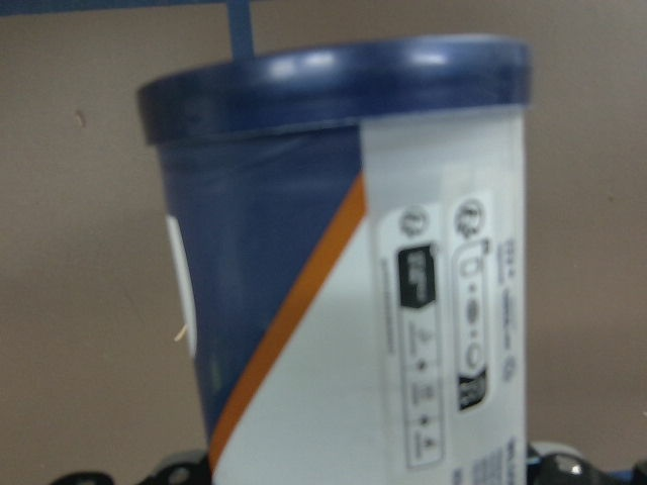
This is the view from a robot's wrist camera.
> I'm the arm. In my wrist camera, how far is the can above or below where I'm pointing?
up 7.7 cm
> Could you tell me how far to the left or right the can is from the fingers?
left 0.8 cm
